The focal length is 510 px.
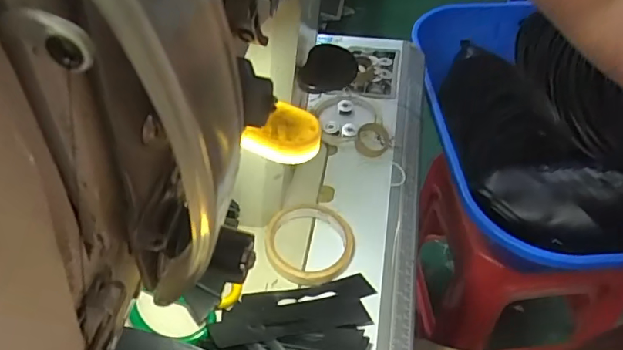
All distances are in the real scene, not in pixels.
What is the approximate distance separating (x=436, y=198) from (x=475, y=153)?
28.4 cm

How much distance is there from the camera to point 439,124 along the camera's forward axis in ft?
2.474

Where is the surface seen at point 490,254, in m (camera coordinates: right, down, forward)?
(0.287, 0.126, 0.816)

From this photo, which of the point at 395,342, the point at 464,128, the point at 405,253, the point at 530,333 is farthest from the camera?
the point at 530,333

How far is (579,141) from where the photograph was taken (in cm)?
72.6

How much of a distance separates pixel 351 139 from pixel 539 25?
0.472 metres

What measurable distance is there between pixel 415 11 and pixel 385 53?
6.577 ft

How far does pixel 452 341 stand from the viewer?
1017 millimetres

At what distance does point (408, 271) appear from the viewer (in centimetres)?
53.5

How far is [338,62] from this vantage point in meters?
0.428

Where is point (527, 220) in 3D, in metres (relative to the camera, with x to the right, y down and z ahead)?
(0.287, 0.061, 0.680)

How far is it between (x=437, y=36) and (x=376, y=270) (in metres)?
0.630

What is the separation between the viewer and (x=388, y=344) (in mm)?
478

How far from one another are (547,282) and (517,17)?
49.2 cm

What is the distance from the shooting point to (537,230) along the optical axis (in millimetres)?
670

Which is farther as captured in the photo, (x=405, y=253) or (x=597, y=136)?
(x=597, y=136)

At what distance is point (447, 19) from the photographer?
3.261 feet

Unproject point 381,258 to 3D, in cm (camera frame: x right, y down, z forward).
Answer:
(7.3, 8.7, 53.2)

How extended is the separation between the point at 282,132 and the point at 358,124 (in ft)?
1.325

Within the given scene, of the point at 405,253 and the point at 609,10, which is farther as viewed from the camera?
the point at 405,253

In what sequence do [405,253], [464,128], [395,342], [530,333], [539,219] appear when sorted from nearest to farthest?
[395,342] → [405,253] → [539,219] → [464,128] → [530,333]

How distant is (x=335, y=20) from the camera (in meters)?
2.250

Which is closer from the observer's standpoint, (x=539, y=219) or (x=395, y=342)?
(x=395, y=342)
